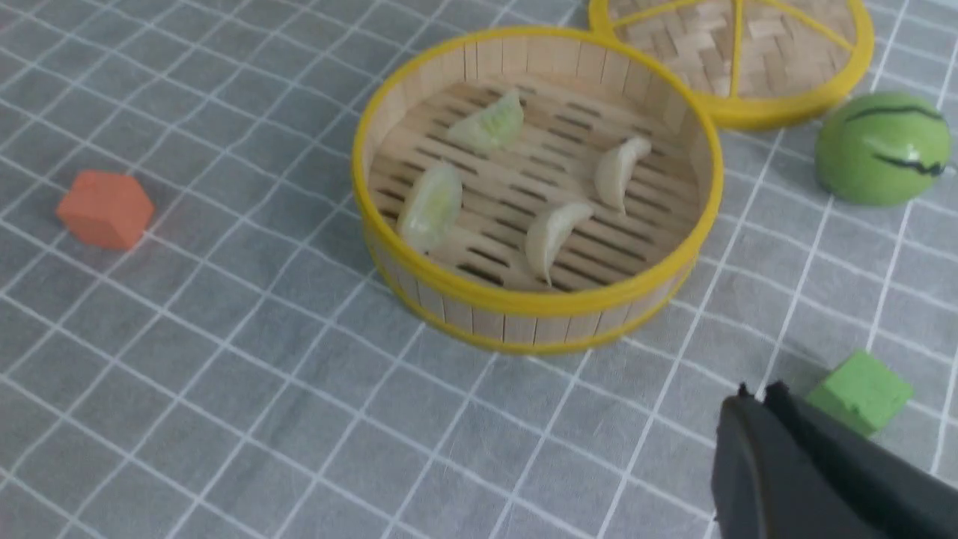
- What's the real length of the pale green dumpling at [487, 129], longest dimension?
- 4.8 centimeters
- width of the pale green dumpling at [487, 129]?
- 2.9 centimeters
